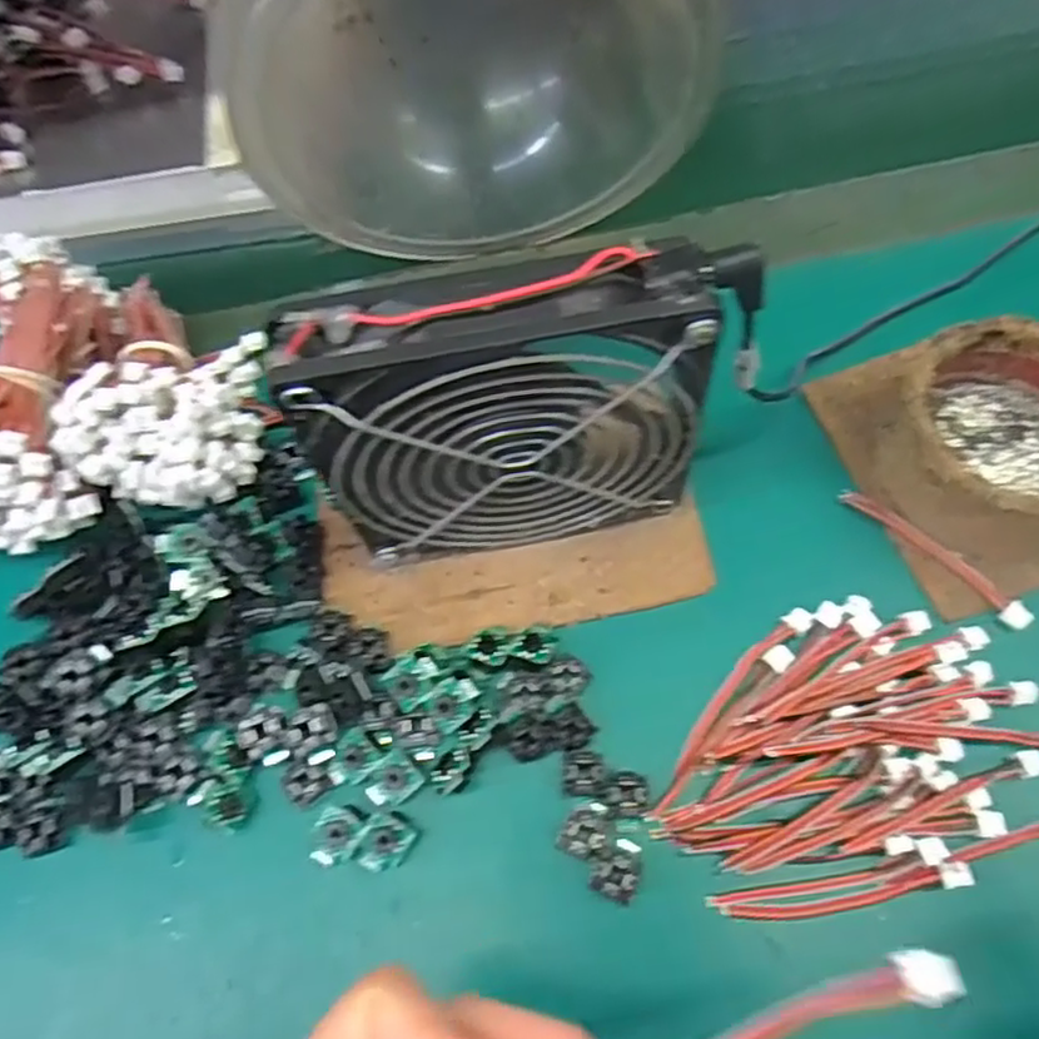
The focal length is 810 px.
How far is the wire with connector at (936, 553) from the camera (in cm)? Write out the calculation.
Edges: (851, 492), (1029, 625)
True size ~ 8.2 cm
Size in pixels = sqrt((1029 - 851)**2 + (625 - 492)**2) = 222 px
Depth = focal length * true size / size in pixels = 810 * 8.2 / 222 = 29.9 cm
